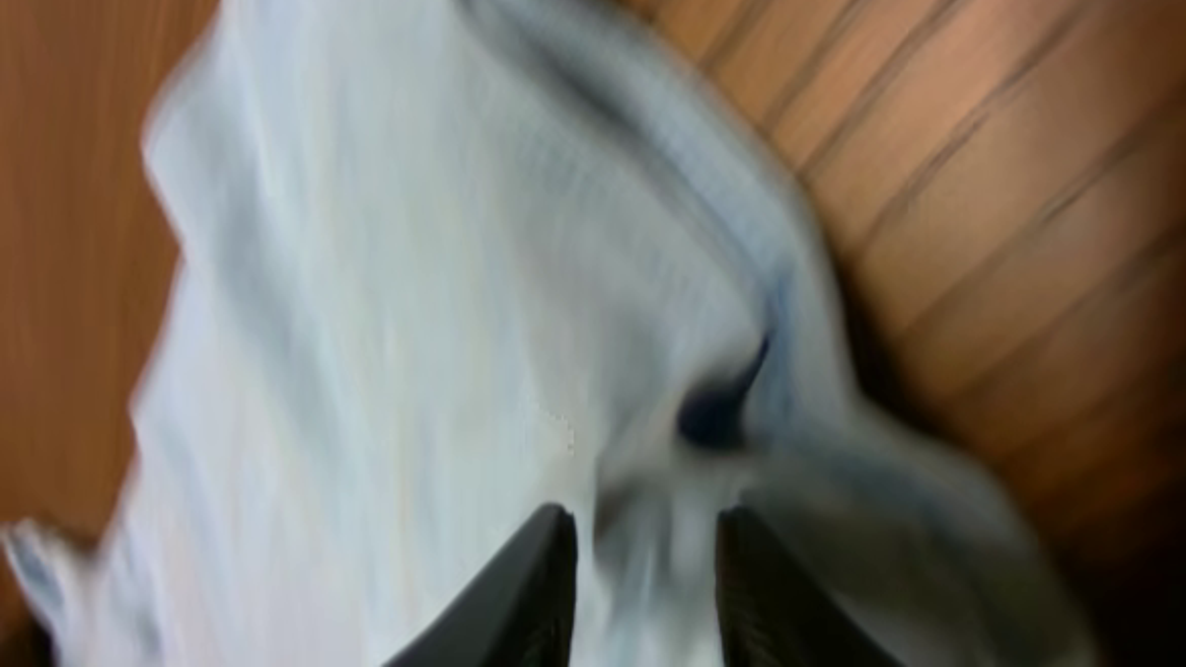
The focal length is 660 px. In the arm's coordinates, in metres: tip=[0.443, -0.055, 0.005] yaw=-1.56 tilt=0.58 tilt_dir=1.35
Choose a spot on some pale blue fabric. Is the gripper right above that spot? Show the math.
Pale blue fabric: pixel (493, 224)
Going straight down, the gripper lands at: (677, 505)
Offset right in the picture ≈ -0.039 m
Offset up in the picture ≈ 0.039 m
Picture right, in the arm's axes = (cos(yaw), sin(yaw)) = (cos(-1.56), sin(-1.56)) = (0.011, -1.000)
Picture up, in the arm's axes = (-sin(yaw), cos(yaw)) = (1.000, 0.011)
Move = offset right × picture right + offset up × picture up = -0.039 × (0.011, -1.000) + 0.039 × (1.000, 0.011) = (0.039, 0.039) m
Target = tip + move = (0.443, -0.055) + (0.039, 0.039) = (0.482, -0.016) m
Distance to move = √(0.039² + 0.039²) = 0.055 m
Lined up (within 0.02 m)? 0.055 ≥ 0.02, so no
